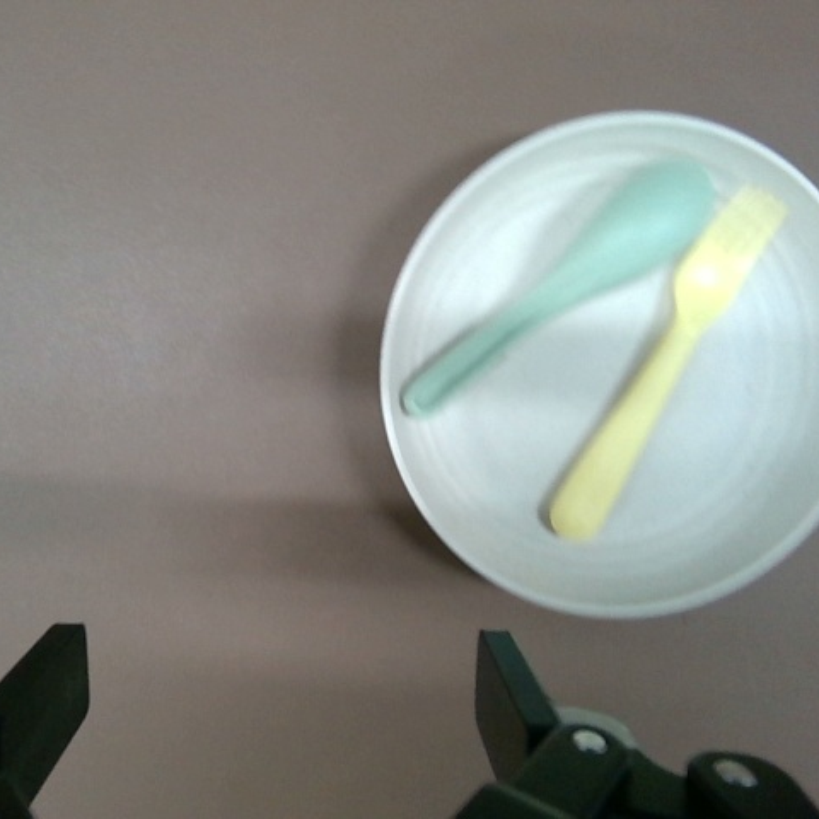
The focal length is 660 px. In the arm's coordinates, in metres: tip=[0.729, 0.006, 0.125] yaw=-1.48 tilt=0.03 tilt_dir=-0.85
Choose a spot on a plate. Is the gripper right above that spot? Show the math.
Plate: at (780, 497)
Spot straight below the gripper: (294, 538)
Offset right in the picture ≈ 0.209 m
Offset up in the picture ≈ 0.015 m
Picture right, in the arm's axes = (cos(yaw), sin(yaw)) = (cos(-1.48), sin(-1.48)) = (0.091, -0.996)
Picture up, in the arm's axes = (-sin(yaw), cos(yaw)) = (0.996, 0.091)
Move = offset right · picture right + offset up · picture up = 0.209 · (0.091, -0.996) + 0.015 · (0.996, 0.091) = (0.034, -0.207) m
Target = tip + move = (0.729, 0.006) + (0.034, -0.207) = (0.763, -0.201) m
Distance to move = √(0.034² + (-0.207)²) = 0.210 m
Lined up (within 0.02 m)? 0.210 ≥ 0.02, so no
